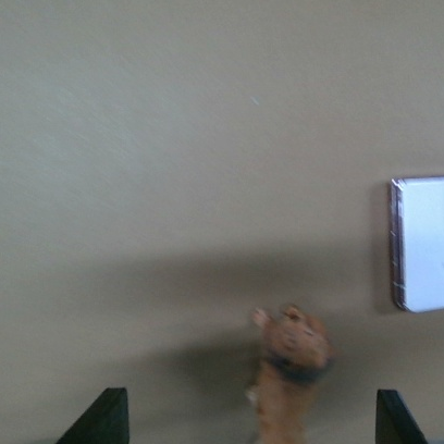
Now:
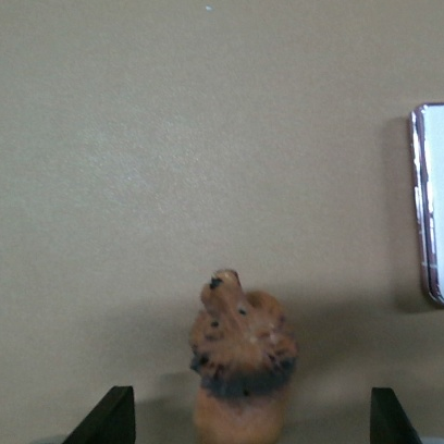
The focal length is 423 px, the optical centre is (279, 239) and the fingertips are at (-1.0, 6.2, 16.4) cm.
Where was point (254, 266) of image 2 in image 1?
[281, 285]
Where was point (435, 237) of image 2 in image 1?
[404, 268]
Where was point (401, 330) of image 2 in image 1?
[376, 326]
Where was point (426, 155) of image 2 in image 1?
[400, 213]
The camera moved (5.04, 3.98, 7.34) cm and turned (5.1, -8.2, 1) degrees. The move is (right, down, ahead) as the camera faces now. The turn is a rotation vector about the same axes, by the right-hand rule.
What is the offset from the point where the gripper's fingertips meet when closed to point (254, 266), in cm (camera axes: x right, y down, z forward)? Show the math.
Same point in image 1: (281, 285)
Lens distortion: small
Without the rotation = (281, 285) rotated by (-5.1, 8.2, -1) degrees = (344, 324)
Parallax in x = 344 − 254 = 90 px
Pixels from centre = 344 − 279 = 65 px
Depth = (focal length × move right − pixels from centre × move ahead) / parallax = (423 × 5.04 − 65 × 7.34) / 90 = (2131.92 − 477.1) / 90 = 1654.82 / 90 = 18.4 cm
Right of the camera = (x − centre x) × depth / focal length = (254 − 279) × 18.4 / 423 = -1.1 cm
Down from the camera = (y − centre y) × depth / focal length = (266 − 239) × 18.4 / 423 = 1.2 cm
From the fingertips = (right, down, depth) − fingertips = (-1.1, 1.2, 18.4) − (-1.0, 6.2, 16.4) = (-0.1, -5.0, 2.0) cm
Between the fingers? no
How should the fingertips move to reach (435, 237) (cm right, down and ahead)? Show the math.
Same point in image 1: (404, 268)
Lens distortion: small
Without the rotation = (404, 268) rotated by (-5.1, 8.2, -1) degrees = (476, 306)
Parallax in y = 306 − 237 = 69 px
Pixels from centre = 306 − 239 = 67 px
Depth = (focal length × move down − pixels from centre × move ahead) / parallax = (423 × 3.98 − 67 × 7.34) / 69 = (1683.54 − 491.78) / 69 = 1191.76 / 69 = 17.3 cm
Right of the camera = (x − centre x) × depth / focal length = (435 − 279) × 17.3 / 423 = 6.4 cm
Down from the camera = (y − centre y) × depth / focal length = (237 − 239) × 17.3 / 423 = -0.1 cm
From the fingertips = (right, down, depth) − fingertips = (6.4, -0.1, 17.3) − (-1.0, 6.2, 16.4) = (7.4, -6.3, 0.9) cm
Between the fingers? no
